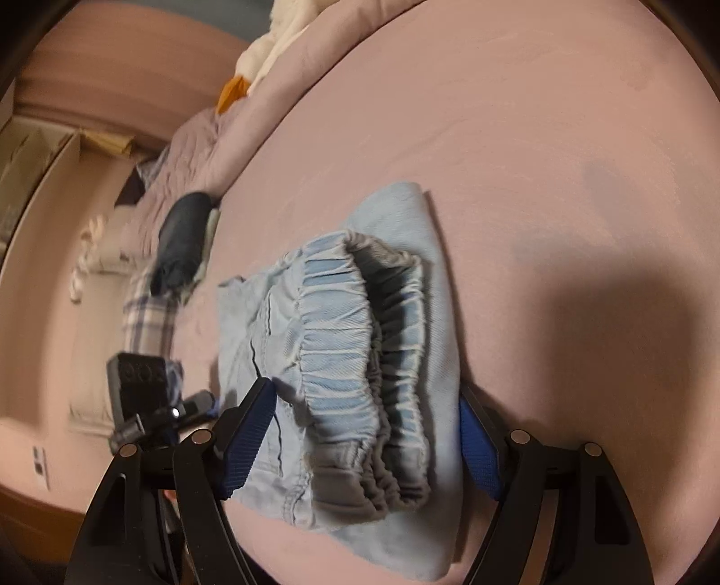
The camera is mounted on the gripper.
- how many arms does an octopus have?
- An octopus has eight arms.
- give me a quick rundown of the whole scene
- A light-blue denim garment with a gathered elastic waistband lies folded on a pink surface, between black gripper fingers with blue pads. More folded clothes, including a dark one and a plaid one, sit off to the left. Pale walls and bunched-up pink fabric are visible behind.
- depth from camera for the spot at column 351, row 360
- 9.1 centimetres
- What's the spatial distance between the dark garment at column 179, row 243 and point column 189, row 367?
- 25.7 centimetres
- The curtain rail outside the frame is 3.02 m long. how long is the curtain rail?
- The curtain rail is 3.02 m long.
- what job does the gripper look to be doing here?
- It seems to be folding or picking up a piece of clothing.
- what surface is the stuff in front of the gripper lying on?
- A pink bed-like surface
